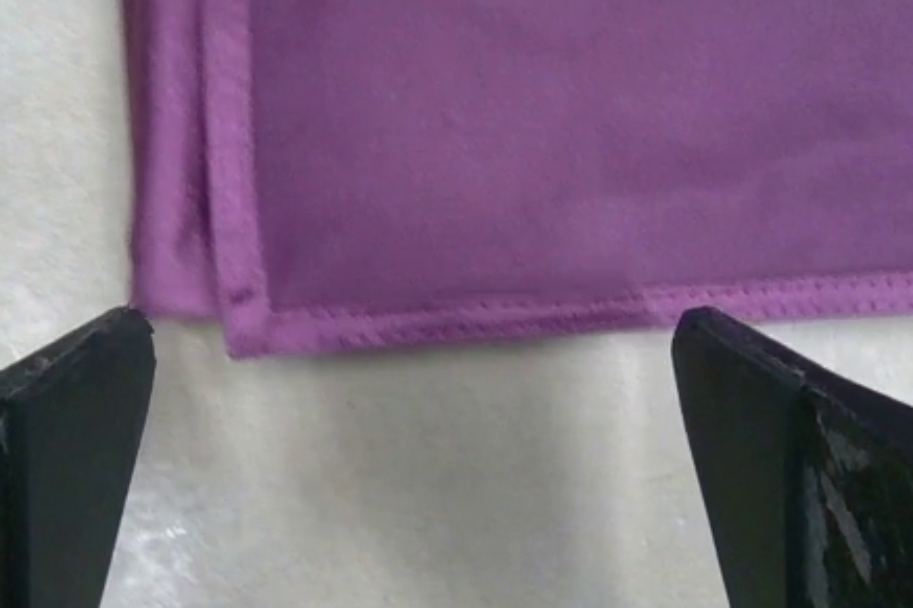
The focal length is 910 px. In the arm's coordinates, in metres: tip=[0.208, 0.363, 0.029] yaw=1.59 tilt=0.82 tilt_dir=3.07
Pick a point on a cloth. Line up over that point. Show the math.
Cloth: pixel (759, 17)
Where the gripper would land: (404, 306)
Offset right in the picture ~ 0.067 m
Offset up in the picture ~ 0.054 m
Picture right, in the arm's axes = (cos(yaw), sin(yaw)) = (cos(1.59), sin(1.59)) = (-0.019, 1.000)
Picture up, in the arm's axes = (-sin(yaw), cos(yaw)) = (-1.000, -0.019)
Move = offset right * picture right + offset up * picture up = 0.067 * (-0.019, 1.000) + 0.054 * (-1.000, -0.019) = (-0.055, 0.066) m
Target = tip + move = (0.208, 0.363) + (-0.055, 0.066) = (0.153, 0.429) m
Distance to move = sqrt((-0.055)**2 + 0.066**2) = 0.086 m
Lined up before the move (within 0.02 m)? 0.086 >= 0.02, so no
